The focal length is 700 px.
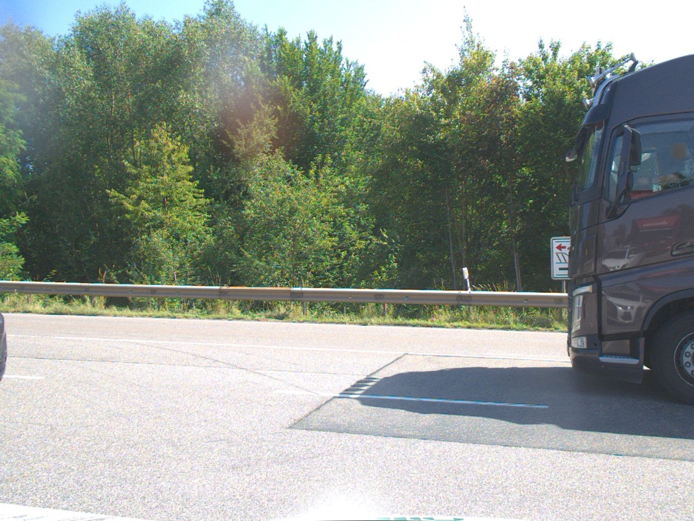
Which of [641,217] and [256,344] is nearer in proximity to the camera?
[641,217]

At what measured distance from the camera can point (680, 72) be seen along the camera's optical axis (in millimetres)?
7387

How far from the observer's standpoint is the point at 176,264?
22932 mm

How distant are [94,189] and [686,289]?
35.6m

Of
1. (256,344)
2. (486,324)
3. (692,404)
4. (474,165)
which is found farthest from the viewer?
(474,165)

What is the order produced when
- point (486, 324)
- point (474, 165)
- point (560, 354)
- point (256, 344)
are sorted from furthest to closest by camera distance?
point (474, 165) → point (486, 324) → point (256, 344) → point (560, 354)

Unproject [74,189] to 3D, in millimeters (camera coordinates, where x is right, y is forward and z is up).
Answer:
(-14183, 36985, 3492)

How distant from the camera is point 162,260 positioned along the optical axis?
73.5ft

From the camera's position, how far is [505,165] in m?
19.8

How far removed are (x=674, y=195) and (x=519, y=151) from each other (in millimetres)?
12772

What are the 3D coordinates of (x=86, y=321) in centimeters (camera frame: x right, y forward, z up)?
(-593, 1621, -133)

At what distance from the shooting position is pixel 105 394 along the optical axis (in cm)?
787

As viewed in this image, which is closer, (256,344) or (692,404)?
(692,404)

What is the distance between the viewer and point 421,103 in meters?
21.5

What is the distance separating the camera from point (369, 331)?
1424 cm

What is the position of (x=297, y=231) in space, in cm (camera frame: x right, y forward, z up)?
(-173, 2467, 97)

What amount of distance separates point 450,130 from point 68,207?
24156 millimetres

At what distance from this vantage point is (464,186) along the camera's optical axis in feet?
73.3

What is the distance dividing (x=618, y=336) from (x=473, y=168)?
12.4m

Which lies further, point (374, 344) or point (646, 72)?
point (374, 344)

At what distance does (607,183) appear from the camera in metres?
7.64

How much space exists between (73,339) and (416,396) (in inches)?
308

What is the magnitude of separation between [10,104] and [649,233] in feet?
110
